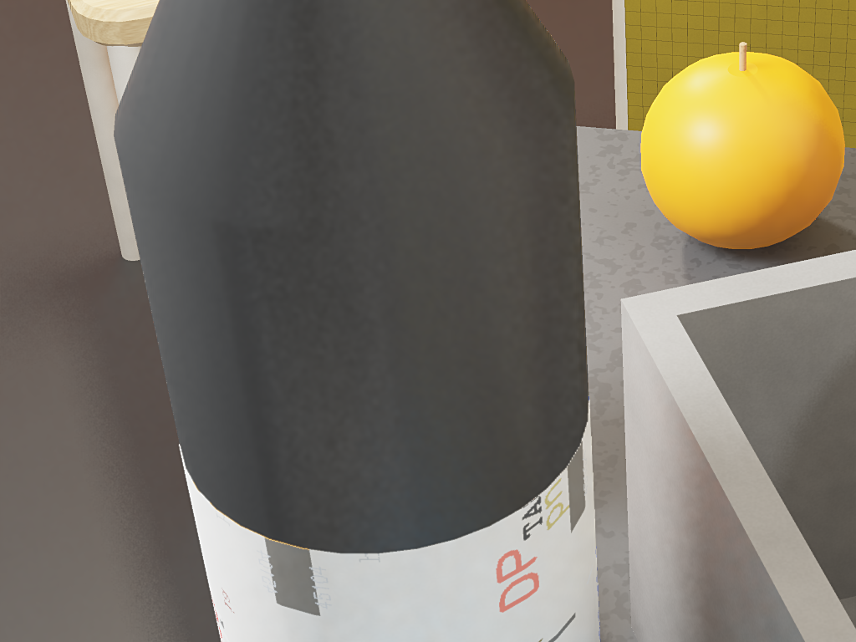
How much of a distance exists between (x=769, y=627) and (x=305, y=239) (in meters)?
0.153

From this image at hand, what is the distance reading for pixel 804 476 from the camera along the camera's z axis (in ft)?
1.762

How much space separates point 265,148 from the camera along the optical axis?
0.336 meters

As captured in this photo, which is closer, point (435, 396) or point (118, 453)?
point (435, 396)

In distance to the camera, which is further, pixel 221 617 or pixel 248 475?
pixel 221 617

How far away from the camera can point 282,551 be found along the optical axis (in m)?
0.389

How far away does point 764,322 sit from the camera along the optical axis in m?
0.501

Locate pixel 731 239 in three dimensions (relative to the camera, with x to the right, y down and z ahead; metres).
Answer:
(0.108, -0.029, 0.695)

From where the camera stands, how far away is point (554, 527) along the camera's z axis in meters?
0.402

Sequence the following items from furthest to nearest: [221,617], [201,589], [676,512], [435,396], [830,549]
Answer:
1. [201,589]
2. [830,549]
3. [676,512]
4. [221,617]
5. [435,396]

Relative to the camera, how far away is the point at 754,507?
0.435 meters

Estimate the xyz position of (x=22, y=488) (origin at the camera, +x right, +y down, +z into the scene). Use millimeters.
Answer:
(-344, 142, 1658)

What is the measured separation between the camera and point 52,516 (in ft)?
5.336

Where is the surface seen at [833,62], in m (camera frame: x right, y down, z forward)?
(0.221, -0.141, 1.063)

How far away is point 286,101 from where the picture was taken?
0.334 m

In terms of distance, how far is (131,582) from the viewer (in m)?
1.555

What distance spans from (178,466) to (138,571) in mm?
127

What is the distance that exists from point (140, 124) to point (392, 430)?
0.239 ft

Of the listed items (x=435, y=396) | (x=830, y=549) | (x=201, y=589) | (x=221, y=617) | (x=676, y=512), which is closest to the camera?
(x=435, y=396)

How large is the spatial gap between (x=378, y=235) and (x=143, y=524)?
4.276 ft

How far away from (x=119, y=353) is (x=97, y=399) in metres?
0.068

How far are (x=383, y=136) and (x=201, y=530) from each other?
4.62 inches

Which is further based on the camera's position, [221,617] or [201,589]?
[201,589]
